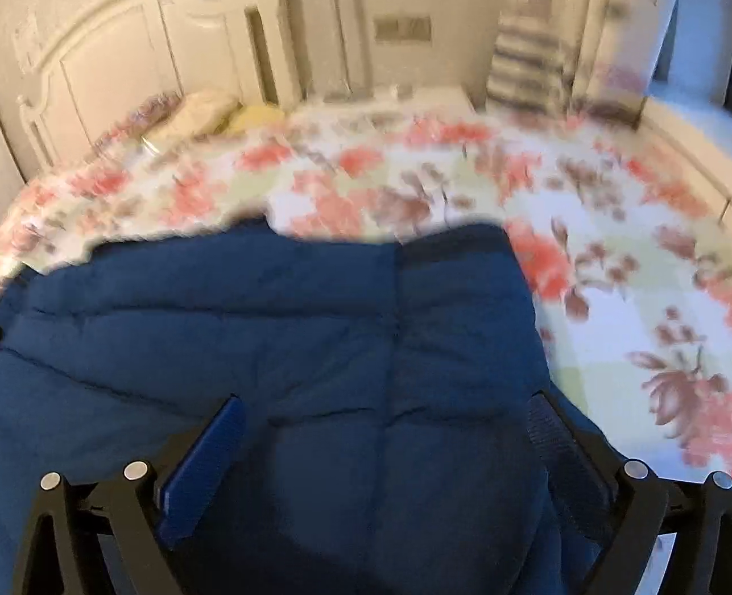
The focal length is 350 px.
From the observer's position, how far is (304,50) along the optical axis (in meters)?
0.914

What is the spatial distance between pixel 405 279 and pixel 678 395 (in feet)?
0.571

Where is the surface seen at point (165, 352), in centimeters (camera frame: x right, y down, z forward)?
(-10.5, 2.9, 15.9)

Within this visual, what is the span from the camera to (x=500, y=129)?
358 mm

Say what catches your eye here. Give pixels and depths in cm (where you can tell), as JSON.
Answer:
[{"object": "striped cloth", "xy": [527, 61], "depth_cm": 60.3}, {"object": "white headboard", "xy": [117, 67]}, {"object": "jacket", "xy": [271, 334], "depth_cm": 16.5}, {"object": "floral cover", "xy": [640, 322], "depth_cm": 16.6}]

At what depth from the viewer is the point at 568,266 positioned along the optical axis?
0.672 ft

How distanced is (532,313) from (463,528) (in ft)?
0.346

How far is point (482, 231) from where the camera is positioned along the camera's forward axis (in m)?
0.194

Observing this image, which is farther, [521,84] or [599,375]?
[521,84]

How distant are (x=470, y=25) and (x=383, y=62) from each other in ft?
1.004

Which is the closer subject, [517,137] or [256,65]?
[517,137]

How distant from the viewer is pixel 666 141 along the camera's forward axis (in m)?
0.290

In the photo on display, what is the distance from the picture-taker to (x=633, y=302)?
17.7 centimetres

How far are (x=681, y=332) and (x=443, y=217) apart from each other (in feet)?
0.635

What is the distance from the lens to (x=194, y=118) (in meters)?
0.856

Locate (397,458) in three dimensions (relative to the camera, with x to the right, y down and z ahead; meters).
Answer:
(0.011, 0.062, 0.123)

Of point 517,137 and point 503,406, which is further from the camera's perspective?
point 517,137

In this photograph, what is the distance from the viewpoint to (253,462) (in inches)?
4.95
